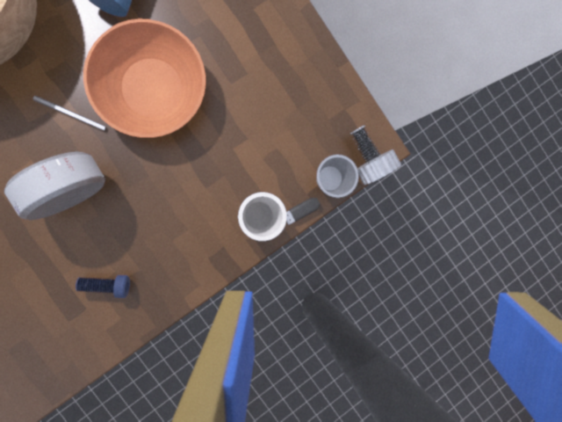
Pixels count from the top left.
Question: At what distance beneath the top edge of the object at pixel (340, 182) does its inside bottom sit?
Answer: 3.4 cm

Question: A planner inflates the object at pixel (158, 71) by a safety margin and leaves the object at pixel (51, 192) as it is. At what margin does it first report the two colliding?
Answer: 3.6 cm

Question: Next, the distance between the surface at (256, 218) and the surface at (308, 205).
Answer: 6.3 cm

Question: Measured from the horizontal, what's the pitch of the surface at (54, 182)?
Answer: 18 deg

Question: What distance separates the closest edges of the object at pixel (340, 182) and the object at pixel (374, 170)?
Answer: 0.6 cm

